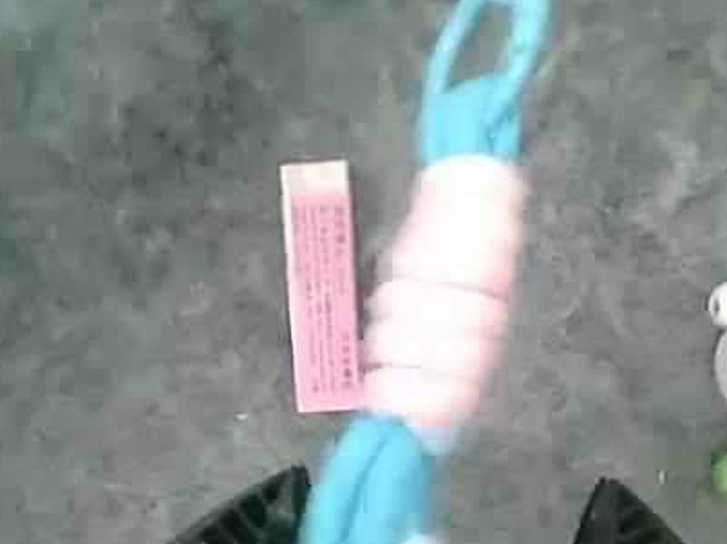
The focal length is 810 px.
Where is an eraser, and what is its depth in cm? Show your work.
Pixel: (322, 288)
Opposite edges: (314, 161), (329, 410)
Size in pixels = √((329 - 314)² + (410 - 161)²) = 249 px
Actual size ≈ 5.9 cm
Distance from the camera = focal length × actual size / size in pixels = 810 × 5.9 / 249 = 19.2 cm
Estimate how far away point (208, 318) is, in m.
0.206
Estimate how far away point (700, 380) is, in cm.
21.8
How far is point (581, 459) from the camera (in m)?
0.219
